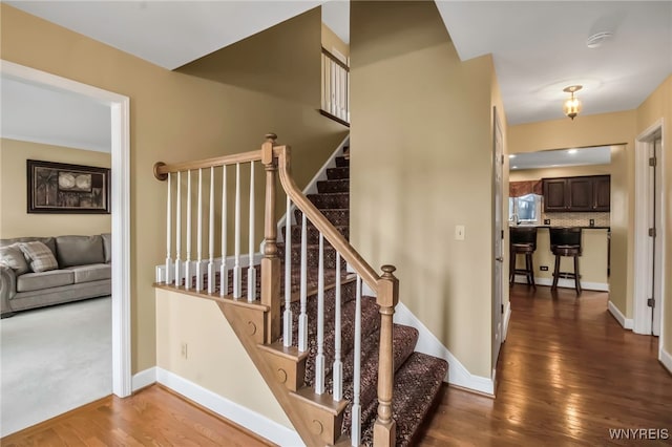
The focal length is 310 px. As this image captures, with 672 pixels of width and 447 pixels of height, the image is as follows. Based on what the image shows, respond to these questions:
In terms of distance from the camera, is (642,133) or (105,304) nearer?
(642,133)

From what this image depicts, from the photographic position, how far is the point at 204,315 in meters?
2.09

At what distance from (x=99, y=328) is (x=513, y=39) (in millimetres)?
4819

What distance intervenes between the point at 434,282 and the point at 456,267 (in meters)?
0.22

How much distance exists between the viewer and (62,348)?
2.99 m

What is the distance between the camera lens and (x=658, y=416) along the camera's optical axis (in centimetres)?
199

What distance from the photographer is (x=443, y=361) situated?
94.0 inches

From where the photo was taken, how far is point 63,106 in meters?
3.72

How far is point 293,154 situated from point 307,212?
7.89 feet

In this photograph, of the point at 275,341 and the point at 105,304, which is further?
the point at 105,304

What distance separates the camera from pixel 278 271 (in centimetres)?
178

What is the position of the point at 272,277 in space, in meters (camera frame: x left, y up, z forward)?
(0.36, -0.30, 1.76)

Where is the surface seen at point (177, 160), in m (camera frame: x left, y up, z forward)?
(1.28, 0.51, 2.53)

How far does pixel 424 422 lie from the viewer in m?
1.94

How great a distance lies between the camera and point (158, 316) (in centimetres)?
240

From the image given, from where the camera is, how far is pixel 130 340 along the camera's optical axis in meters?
2.24

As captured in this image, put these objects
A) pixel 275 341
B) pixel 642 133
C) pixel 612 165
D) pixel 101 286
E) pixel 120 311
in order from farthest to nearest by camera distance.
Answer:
pixel 101 286 > pixel 612 165 > pixel 642 133 > pixel 120 311 > pixel 275 341

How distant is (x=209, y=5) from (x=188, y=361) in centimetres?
225

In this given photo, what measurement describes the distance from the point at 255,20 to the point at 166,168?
1231 mm

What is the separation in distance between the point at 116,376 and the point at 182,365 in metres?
0.46

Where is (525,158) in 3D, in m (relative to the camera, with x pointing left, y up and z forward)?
(-3.45, 1.18, 5.71)

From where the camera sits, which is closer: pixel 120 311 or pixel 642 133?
pixel 120 311

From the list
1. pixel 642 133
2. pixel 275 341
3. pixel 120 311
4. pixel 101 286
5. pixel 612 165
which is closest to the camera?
pixel 275 341
